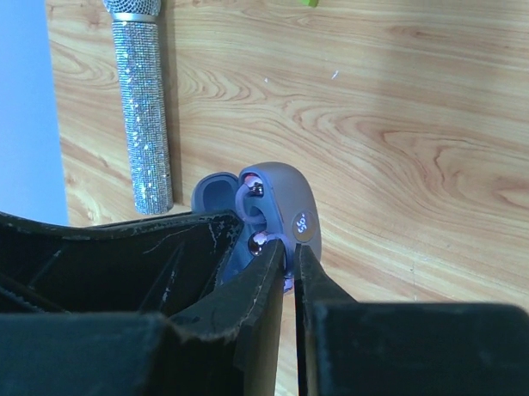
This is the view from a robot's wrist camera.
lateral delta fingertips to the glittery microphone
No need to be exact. left by 15 centimeters
